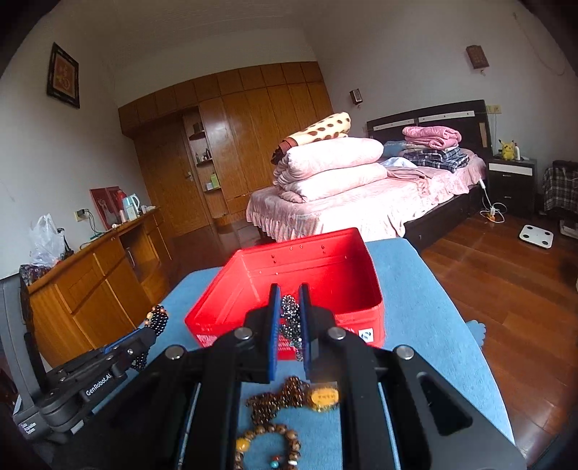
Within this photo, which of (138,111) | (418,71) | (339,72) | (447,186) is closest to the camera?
(447,186)

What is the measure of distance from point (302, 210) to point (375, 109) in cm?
261.0

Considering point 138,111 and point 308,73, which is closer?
point 138,111

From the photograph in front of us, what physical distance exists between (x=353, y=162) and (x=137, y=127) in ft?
11.322

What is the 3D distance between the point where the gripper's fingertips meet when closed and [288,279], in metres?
0.308

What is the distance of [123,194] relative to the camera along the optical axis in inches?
73.22

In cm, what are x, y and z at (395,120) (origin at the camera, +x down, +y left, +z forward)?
(-155.1, -140.8, 242.8)

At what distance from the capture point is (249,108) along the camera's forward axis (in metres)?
3.136

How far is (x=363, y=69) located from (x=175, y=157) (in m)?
3.427

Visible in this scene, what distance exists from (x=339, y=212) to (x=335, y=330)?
96.8 cm

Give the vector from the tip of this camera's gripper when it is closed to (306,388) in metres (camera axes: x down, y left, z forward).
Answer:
(0.120, -0.017, 0.061)

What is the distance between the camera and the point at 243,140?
10.674ft

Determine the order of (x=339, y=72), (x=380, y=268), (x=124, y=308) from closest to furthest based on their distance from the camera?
(x=380, y=268), (x=124, y=308), (x=339, y=72)

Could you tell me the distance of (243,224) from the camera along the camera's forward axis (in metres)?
3.393

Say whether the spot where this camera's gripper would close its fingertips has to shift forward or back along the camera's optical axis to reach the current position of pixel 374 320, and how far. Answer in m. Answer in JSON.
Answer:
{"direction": "forward", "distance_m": 0.073}

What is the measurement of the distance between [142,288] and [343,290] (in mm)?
1472

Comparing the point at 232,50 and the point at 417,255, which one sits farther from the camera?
the point at 232,50

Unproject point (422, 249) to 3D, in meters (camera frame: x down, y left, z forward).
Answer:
(0.077, -0.861, 1.253)

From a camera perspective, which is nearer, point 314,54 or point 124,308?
point 124,308

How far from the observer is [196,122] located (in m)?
3.094

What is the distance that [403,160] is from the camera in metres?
1.427

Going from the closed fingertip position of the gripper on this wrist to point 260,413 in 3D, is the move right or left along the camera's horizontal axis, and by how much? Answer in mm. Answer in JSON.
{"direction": "left", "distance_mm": 30}

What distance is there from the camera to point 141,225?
168.0cm

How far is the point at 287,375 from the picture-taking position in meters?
0.221

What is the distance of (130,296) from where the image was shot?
105.9 centimetres

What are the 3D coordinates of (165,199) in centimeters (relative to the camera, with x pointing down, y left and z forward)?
(-67.4, 223.0, 351.0)

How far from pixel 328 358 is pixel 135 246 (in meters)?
2.135
